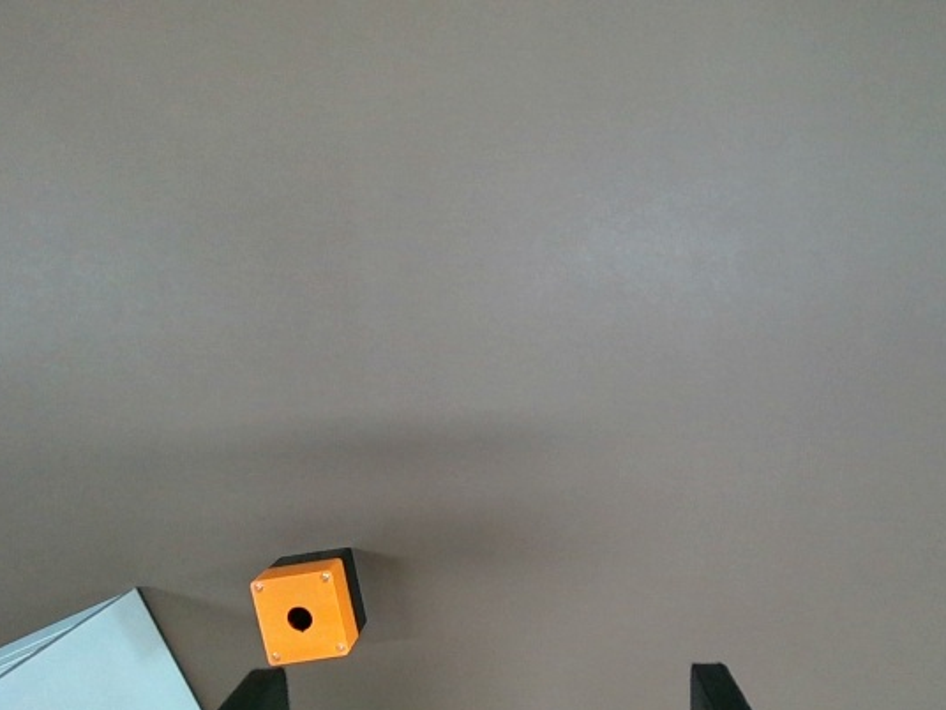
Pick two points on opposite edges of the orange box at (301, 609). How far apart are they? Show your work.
Actual size ≈ 8.7 cm
Opposite edges: (258, 618), (360, 597)
Size in the image = √((360 - 258)² + (618 - 597)²) = 104 px
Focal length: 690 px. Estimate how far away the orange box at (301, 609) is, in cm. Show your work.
Depth = focal length · actual size / size in the image = 690 · 8.7 / 104 = 57.7 cm
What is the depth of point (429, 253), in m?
0.59
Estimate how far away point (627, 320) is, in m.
0.60
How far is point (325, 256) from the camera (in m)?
0.59
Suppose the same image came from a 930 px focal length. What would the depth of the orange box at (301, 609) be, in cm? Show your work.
Depth = focal length · actual size / size in the image = 930 · 8.7 / 104 = 77.8 cm
